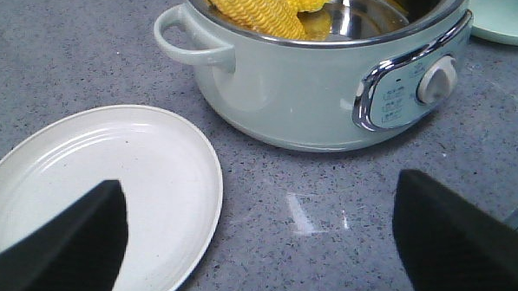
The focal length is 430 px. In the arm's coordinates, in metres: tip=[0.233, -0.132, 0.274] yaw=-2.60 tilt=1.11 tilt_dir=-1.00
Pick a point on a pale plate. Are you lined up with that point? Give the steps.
Pale plate: at (164, 163)
Where the gripper would land if lowered vertically: below the picture
Gap right in the picture ≈ -0.090 m
Gap up in the picture ≈ 0.150 m
Picture right, in the arm's axes = (cos(yaw), sin(yaw)) = (cos(-2.60), sin(-2.60)) = (-0.857, -0.516)
Picture up, in the arm's axes = (-sin(yaw), cos(yaw)) = (0.516, -0.857)
Move = gap right * picture right + gap up * picture up = -0.090 * (-0.857, -0.516) + 0.150 * (0.516, -0.857) = (0.155, -0.082) m
Goal = tip + move = (0.233, -0.132) + (0.155, -0.082) = (0.388, -0.214) m
Distance to move = sqrt(0.155^2 + (-0.082)^2) = 0.175 m
Lined up (within 0.02 m)? 0.175 >= 0.02, so no
